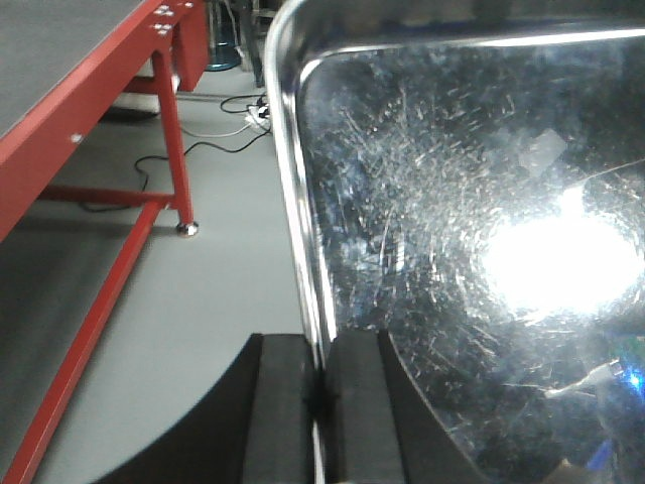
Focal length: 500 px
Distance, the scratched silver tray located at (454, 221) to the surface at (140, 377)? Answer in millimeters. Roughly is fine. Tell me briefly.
That's roughly 1323 mm.
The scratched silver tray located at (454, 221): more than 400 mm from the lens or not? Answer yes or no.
No.
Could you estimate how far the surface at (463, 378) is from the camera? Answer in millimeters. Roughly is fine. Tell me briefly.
The camera is 154 mm from the surface at (463, 378).
